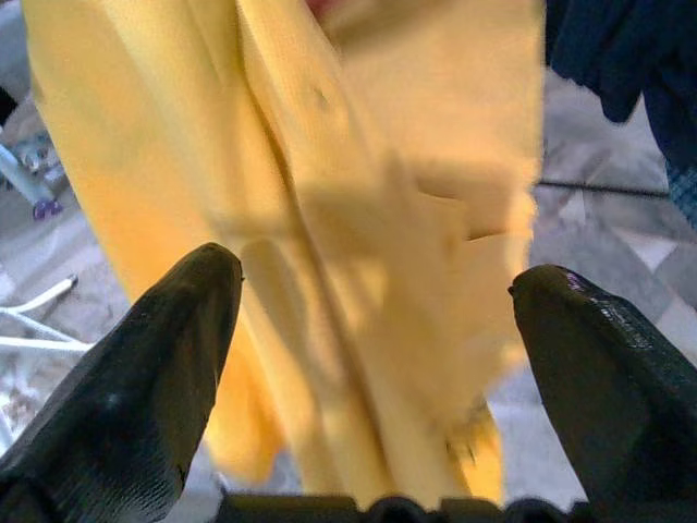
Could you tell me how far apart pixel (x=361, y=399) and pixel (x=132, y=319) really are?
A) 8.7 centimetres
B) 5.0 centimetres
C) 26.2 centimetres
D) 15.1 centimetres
A
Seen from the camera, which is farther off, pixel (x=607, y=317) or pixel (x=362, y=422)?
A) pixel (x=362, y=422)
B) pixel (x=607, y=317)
A
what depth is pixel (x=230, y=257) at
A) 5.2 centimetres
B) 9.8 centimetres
B
